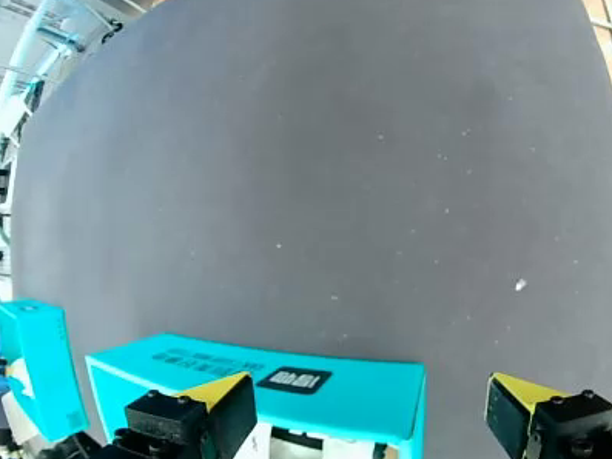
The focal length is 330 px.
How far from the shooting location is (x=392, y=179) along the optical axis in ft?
1.029

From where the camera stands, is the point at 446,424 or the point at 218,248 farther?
the point at 218,248

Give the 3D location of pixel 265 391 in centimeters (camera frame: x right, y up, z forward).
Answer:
(-3.8, -13.2, 24.6)

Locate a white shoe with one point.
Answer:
(319,456)

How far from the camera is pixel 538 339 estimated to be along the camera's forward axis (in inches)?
9.55

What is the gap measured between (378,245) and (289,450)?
236 millimetres

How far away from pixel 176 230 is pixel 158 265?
0.212 feet

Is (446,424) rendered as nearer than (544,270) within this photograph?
No

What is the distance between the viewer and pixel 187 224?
1.381ft

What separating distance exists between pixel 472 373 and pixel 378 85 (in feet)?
1.045

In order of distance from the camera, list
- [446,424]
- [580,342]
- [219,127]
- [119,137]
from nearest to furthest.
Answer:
[580,342] < [446,424] < [219,127] < [119,137]

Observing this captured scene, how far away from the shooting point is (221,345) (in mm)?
379

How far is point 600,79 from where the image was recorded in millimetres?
221

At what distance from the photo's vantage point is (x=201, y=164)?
41.7 centimetres

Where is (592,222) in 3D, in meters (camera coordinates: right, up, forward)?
(0.274, 0.013, 0.226)

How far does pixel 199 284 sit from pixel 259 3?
16.27 inches

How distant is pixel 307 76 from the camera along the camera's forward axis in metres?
0.361

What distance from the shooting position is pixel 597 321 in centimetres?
21.6
